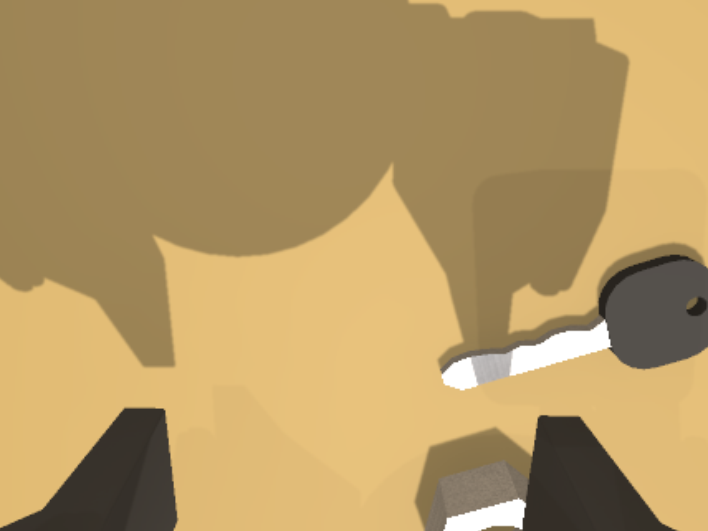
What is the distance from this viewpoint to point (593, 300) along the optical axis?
12.4cm

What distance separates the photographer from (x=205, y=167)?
11.6 cm

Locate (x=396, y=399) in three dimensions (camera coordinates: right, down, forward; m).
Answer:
(0.009, 0.029, 0.131)

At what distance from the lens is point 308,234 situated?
120mm

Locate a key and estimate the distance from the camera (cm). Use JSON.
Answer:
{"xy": [622, 325], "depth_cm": 12.2}

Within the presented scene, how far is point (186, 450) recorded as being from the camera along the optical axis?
13.4cm

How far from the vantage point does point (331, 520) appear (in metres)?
0.14

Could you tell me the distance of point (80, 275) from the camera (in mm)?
122

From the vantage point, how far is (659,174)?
0.385 feet

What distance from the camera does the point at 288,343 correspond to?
0.13 meters
